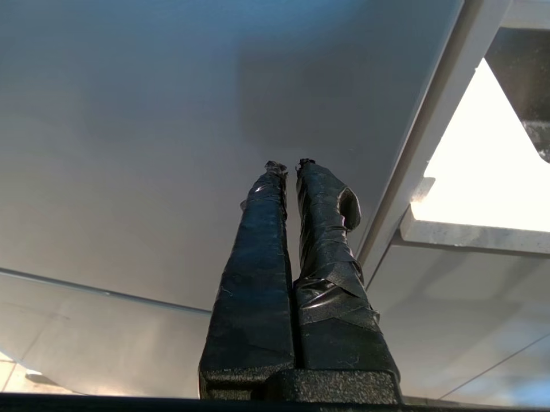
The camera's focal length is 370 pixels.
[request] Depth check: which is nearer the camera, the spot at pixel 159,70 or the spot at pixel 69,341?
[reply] spot at pixel 159,70
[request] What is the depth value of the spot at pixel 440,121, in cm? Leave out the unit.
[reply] 32.9
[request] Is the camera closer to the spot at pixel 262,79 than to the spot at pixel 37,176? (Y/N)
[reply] Y.
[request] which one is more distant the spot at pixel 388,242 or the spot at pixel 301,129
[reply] spot at pixel 388,242
